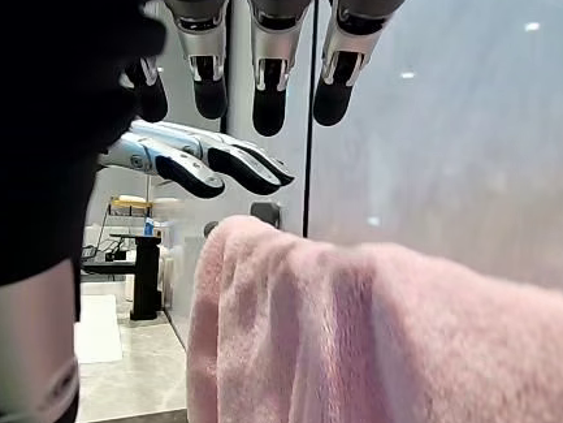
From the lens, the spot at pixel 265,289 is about 15.8 centimeters away.
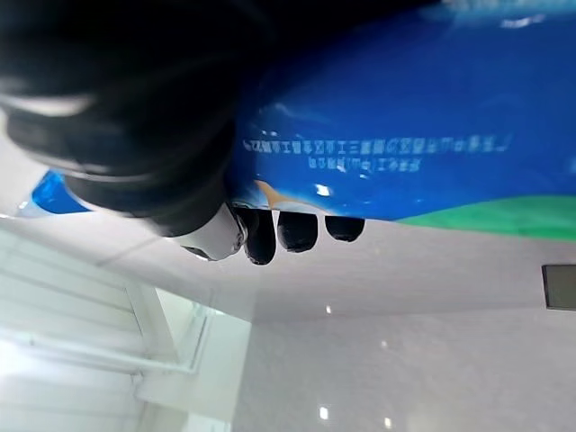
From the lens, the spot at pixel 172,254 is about 110.2 centimeters away.
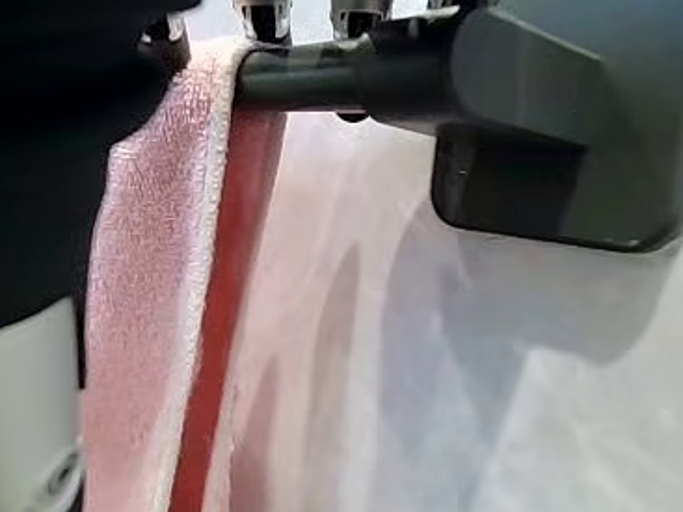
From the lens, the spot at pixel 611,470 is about 19.7 centimeters away.
